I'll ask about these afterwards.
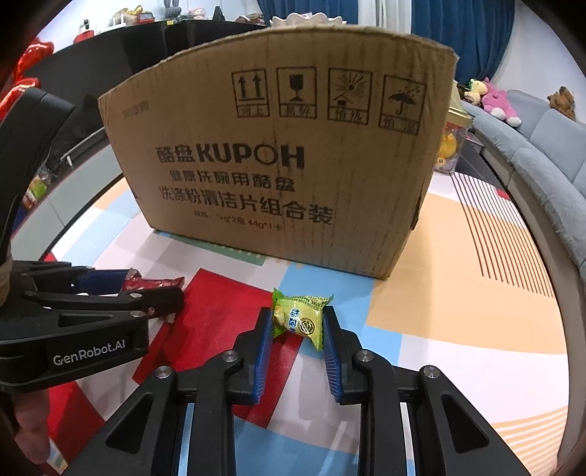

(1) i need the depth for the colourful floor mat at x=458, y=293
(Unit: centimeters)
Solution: Approximately 14.5 cm.
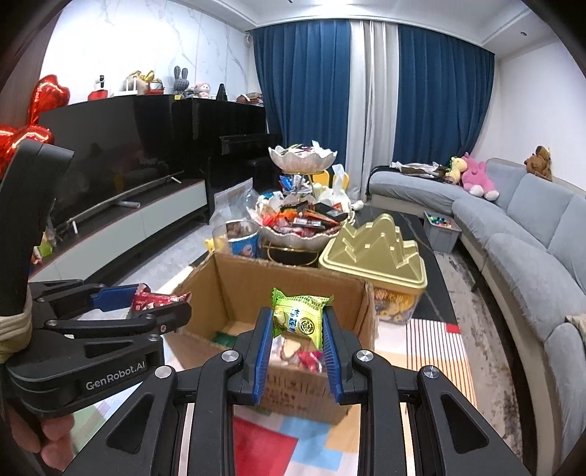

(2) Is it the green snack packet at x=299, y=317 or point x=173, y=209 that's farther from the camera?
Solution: Point x=173, y=209.
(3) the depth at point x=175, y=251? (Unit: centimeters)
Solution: Approximately 142.1 cm.
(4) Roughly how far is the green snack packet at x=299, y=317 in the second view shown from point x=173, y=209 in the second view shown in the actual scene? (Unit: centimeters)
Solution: Approximately 156.4 cm.
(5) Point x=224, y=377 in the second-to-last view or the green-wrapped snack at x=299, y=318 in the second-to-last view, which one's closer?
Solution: Point x=224, y=377 in the second-to-last view.
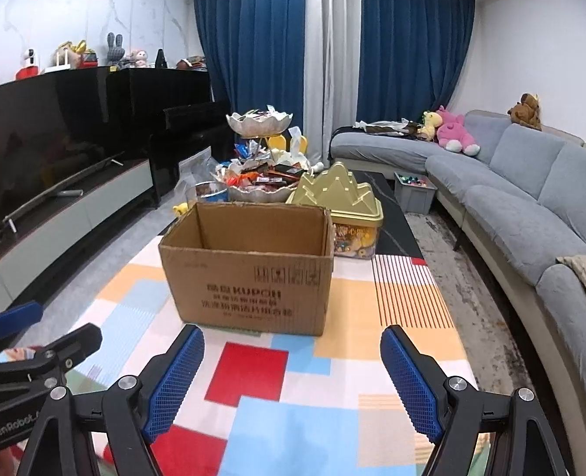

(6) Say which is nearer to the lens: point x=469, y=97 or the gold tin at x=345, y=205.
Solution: The gold tin at x=345, y=205.
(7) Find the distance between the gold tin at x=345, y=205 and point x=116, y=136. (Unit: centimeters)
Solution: Approximately 186.8 cm.
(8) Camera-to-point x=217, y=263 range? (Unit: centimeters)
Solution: Approximately 32.9 cm.
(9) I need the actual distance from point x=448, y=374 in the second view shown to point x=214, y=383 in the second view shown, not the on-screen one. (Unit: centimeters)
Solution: Approximately 40.4 cm.
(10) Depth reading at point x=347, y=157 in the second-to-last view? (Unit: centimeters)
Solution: Approximately 237.5 cm.
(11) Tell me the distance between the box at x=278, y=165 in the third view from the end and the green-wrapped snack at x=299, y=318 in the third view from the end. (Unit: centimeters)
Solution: Approximately 8.0 cm.
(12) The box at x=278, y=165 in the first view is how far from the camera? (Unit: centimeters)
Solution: Approximately 10.8 cm.
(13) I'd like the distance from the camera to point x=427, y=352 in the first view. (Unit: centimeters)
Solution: Approximately 11.8 cm.
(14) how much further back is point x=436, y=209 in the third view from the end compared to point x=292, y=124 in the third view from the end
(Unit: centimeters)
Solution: Approximately 12.7 cm.
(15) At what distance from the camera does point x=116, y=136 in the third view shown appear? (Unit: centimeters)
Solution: Approximately 156.6 cm.
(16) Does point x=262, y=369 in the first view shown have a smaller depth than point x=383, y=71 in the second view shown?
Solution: Yes.
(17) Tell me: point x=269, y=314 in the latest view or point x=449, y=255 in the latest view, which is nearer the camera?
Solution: Point x=269, y=314 in the latest view.
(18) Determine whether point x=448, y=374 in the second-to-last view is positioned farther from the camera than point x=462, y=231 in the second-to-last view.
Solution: No.
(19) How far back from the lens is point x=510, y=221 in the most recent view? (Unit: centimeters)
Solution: Approximately 79.3 cm.
